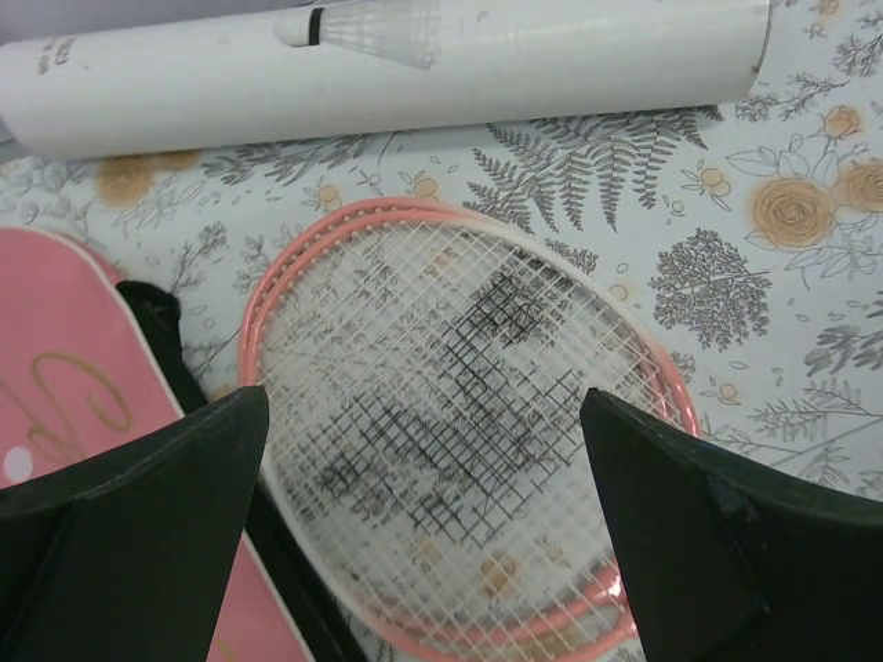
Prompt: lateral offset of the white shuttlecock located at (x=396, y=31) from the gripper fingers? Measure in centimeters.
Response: left: 1.6 cm

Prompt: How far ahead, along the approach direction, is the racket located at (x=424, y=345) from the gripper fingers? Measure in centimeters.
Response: approx. 10.1 cm

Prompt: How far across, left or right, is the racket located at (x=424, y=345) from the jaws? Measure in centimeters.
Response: left: 0.3 cm

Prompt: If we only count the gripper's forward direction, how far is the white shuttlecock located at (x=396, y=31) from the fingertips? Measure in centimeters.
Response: approx. 19.5 cm

